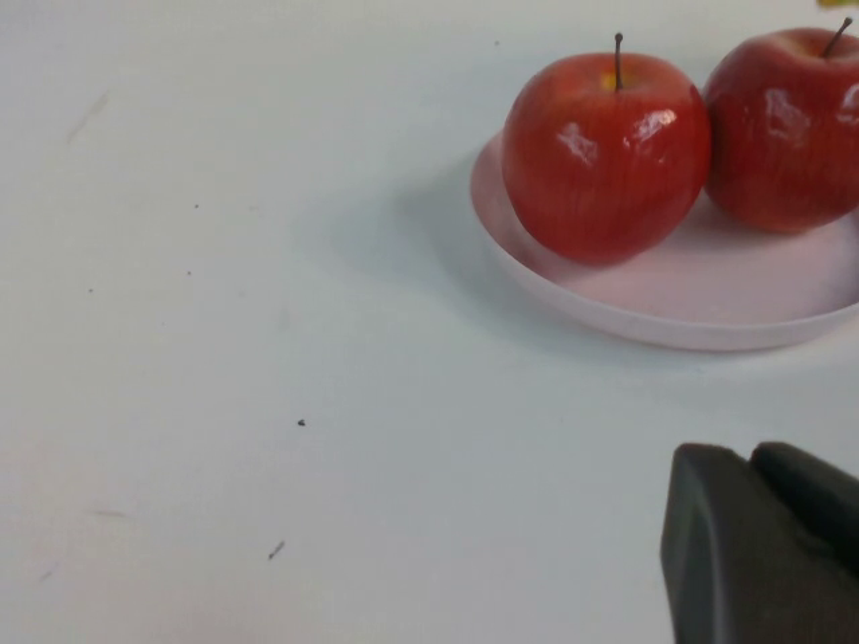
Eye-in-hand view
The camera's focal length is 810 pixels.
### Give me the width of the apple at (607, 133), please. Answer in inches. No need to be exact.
3 inches

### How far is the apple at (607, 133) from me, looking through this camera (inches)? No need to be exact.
11 inches

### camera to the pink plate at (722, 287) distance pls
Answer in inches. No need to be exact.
13 inches

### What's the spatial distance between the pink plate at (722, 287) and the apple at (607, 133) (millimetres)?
85 millimetres

